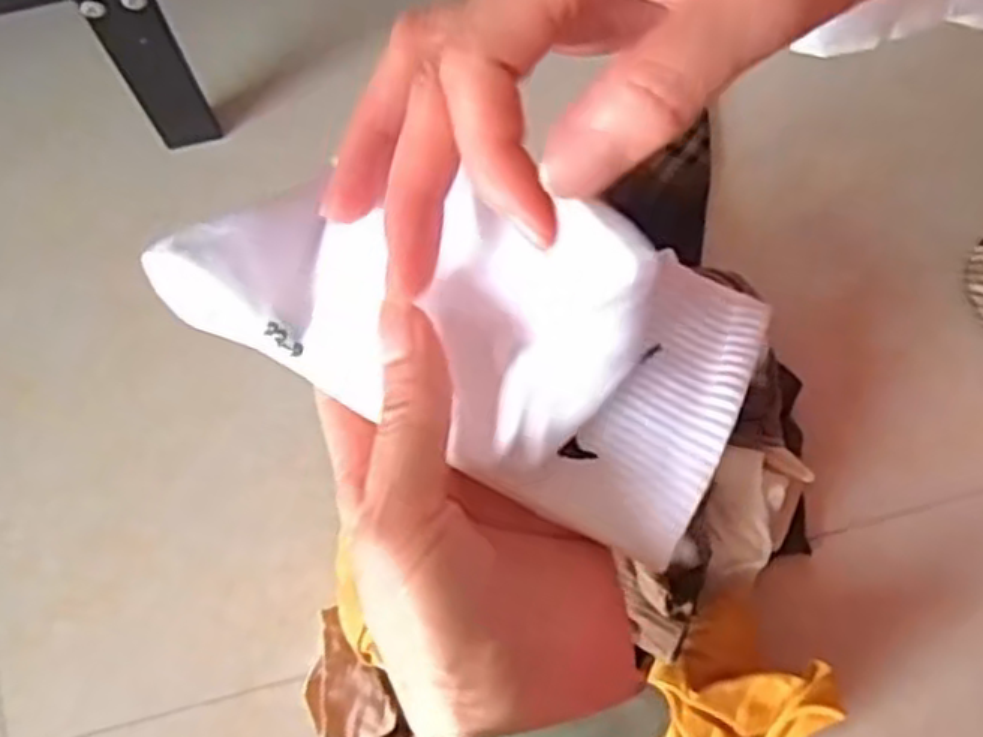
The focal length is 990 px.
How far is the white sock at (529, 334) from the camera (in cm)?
27.3
